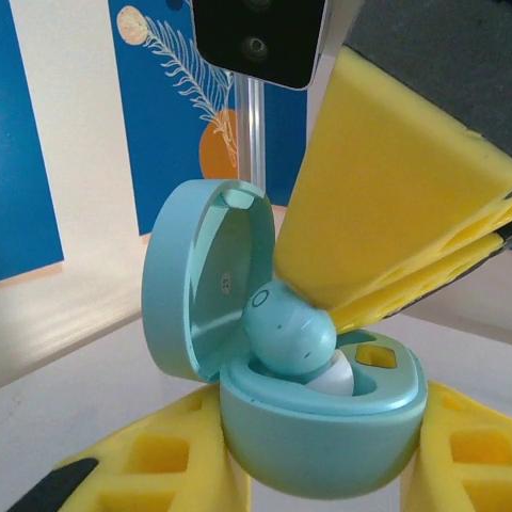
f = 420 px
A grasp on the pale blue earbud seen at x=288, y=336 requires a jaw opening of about 1.7 centimeters.
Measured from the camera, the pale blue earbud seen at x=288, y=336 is 6.9 centimeters away.
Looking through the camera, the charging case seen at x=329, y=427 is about 6.1 centimeters away.
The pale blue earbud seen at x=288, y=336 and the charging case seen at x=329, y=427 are 1.6 centimeters apart.
